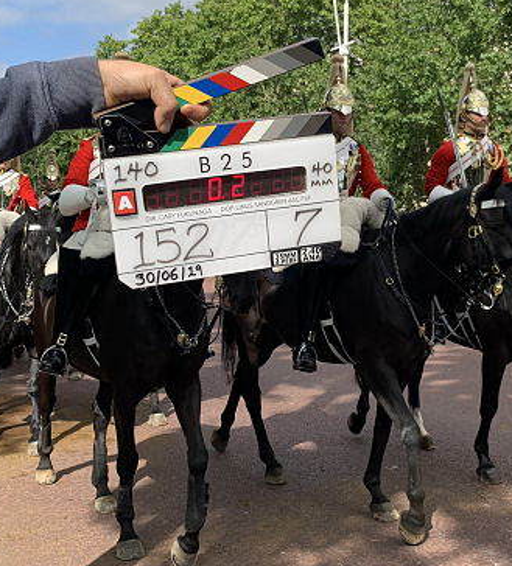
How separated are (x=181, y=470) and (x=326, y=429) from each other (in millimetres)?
1922

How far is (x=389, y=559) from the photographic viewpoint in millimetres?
5089

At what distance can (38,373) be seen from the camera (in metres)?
7.27

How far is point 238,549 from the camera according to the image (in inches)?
211

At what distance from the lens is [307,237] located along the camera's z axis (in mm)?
2931

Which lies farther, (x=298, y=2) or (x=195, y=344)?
(x=298, y=2)

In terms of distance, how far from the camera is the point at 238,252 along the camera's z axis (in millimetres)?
2890

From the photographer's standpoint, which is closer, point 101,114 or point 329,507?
point 101,114

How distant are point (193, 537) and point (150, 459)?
8.11ft

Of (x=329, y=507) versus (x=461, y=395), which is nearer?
(x=329, y=507)

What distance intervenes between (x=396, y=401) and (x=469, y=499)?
1.21 m

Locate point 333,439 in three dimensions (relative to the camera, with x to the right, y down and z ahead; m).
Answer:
(0.77, 1.54, 8.01)

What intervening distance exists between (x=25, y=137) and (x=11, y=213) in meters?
8.62

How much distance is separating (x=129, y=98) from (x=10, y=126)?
210 millimetres

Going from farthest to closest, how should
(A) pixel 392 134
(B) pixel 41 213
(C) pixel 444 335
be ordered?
(A) pixel 392 134 > (B) pixel 41 213 > (C) pixel 444 335

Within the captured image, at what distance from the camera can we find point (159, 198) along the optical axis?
2.82 metres

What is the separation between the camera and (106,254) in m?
5.16

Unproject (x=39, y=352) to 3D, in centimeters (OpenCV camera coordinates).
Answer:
(-191, 61, 731)

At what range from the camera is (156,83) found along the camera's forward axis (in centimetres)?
148

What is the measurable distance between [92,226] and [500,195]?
2.71 m

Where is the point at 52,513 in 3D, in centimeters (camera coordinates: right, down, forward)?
(-149, 169, 612)

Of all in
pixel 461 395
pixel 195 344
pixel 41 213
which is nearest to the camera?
pixel 195 344

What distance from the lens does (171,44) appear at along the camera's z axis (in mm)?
47552
